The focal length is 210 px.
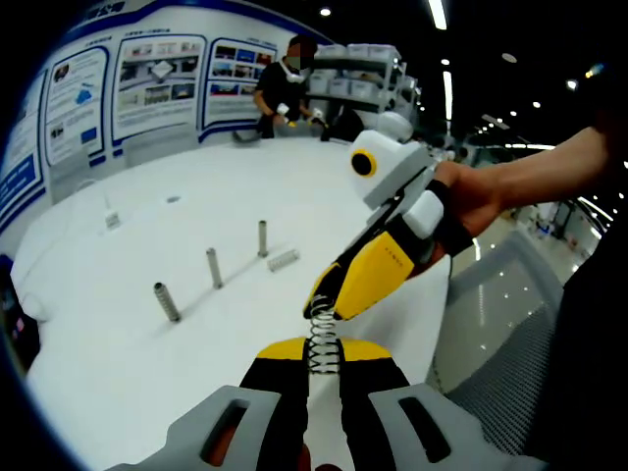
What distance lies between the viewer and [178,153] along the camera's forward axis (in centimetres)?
82.3

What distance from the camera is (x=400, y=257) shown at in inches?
4.63

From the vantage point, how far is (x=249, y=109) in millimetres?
2090

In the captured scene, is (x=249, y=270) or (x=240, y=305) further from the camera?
(x=249, y=270)

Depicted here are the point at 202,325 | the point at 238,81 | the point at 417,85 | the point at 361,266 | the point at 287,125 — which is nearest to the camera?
the point at 361,266

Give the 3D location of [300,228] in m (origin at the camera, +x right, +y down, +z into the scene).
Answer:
(-0.031, -0.024, 0.388)

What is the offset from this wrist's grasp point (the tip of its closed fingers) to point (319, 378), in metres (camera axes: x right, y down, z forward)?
(-0.002, 0.075, 0.055)

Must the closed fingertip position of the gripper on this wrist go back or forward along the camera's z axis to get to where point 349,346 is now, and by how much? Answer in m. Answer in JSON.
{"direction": "back", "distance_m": 0.025}

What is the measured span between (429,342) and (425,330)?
0.066ft

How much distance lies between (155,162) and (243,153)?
44.0 centimetres

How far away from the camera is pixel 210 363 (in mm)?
160

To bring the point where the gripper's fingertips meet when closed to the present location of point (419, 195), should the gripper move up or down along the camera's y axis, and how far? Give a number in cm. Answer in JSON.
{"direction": "up", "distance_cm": 9.0}

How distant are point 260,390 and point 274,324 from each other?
0.167 meters

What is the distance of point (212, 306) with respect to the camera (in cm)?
21.8

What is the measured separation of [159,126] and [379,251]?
223.6 centimetres

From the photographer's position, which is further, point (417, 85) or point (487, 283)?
point (417, 85)

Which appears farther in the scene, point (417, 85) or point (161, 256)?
point (417, 85)

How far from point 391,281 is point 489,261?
284mm

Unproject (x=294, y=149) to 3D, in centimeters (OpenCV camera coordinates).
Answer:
(-12.1, -48.5, 103.0)

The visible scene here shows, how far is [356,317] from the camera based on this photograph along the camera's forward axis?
24.0 centimetres

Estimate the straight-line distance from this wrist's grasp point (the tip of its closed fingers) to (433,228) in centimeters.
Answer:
10.0

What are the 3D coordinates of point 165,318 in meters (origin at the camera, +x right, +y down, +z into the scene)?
(-0.180, 0.092, 0.185)

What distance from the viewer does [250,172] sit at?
626 mm

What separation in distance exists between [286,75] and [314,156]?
756 mm

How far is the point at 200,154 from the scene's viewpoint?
2.625ft

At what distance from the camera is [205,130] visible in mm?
1785

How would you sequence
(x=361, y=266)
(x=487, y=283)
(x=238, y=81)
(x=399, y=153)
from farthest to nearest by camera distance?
(x=238, y=81), (x=487, y=283), (x=399, y=153), (x=361, y=266)
